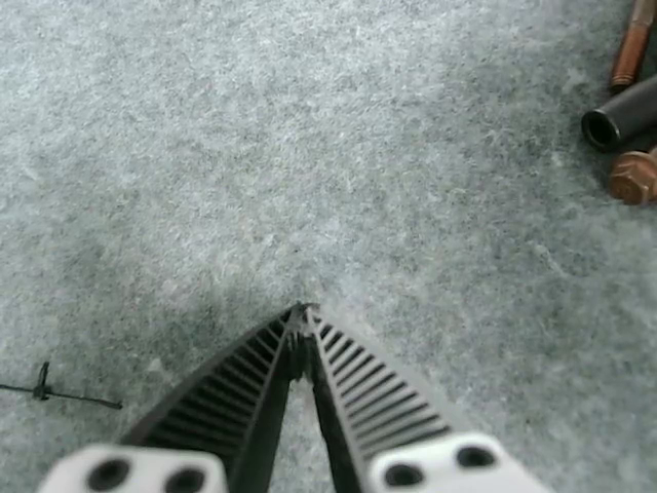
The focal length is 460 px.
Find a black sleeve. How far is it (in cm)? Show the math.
Pixel: (625, 118)
Opposite edges: (615, 96), (637, 134)
Span in the image = √((637 − 615)² + (134 − 96)²) = 44 px
True span ≈ 1.6 cm
Distance from the camera = focal length × true span / span in the image = 460 × 1.6 / 44 = 16.7 cm
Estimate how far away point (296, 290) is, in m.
0.174
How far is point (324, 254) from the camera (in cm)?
17.8
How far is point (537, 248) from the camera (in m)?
0.166
